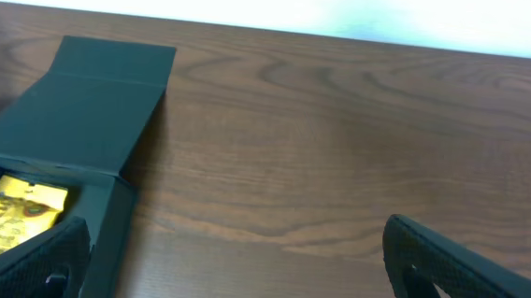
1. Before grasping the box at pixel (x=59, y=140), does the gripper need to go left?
yes
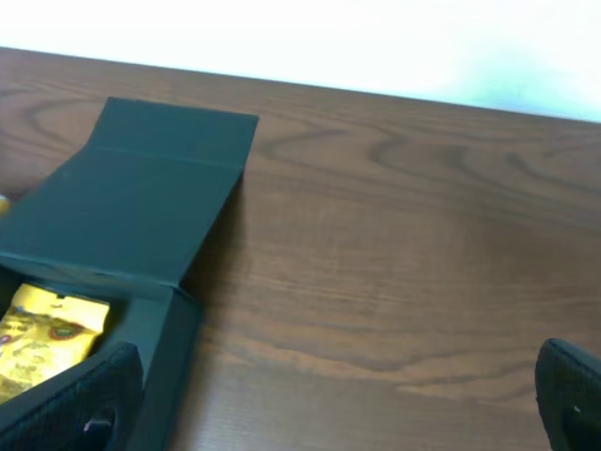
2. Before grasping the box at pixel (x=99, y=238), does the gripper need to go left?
yes
